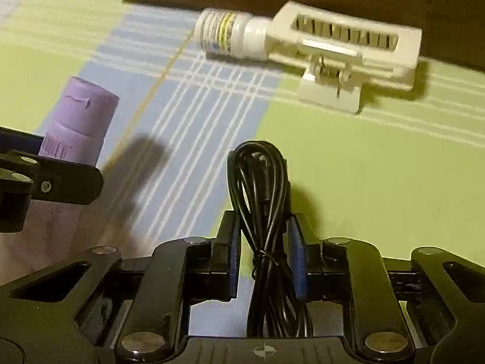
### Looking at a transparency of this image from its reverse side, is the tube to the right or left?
right

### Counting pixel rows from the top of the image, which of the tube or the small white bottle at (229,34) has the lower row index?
the small white bottle

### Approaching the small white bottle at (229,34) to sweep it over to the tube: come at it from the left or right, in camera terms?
right

